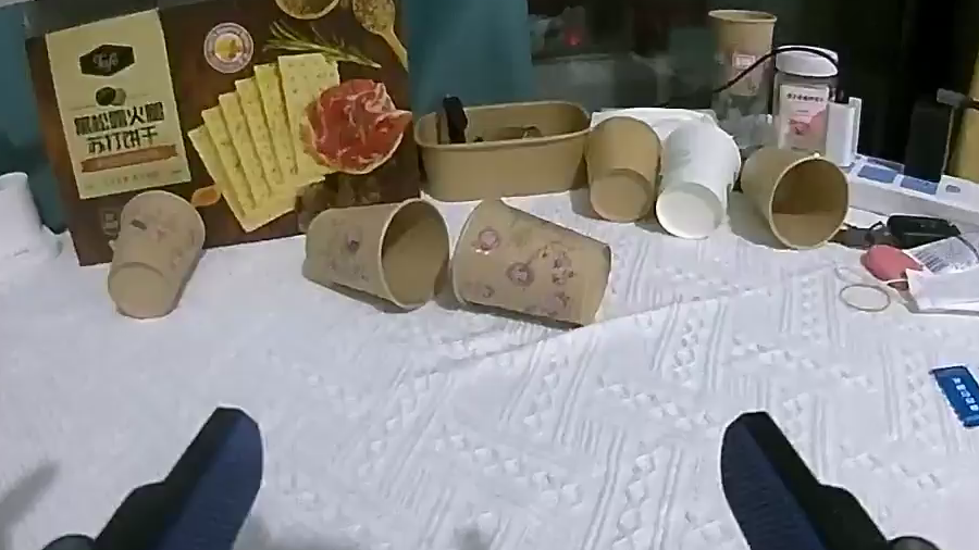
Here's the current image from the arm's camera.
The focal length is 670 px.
To tow the white desk lamp closer to the centre of the photo, which side of it should the rope be tied to, right or left?
=> right
If this photo were mirrored left-to-right, would the brown paper cup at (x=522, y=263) then appear to the right of the white desk lamp?
=> no
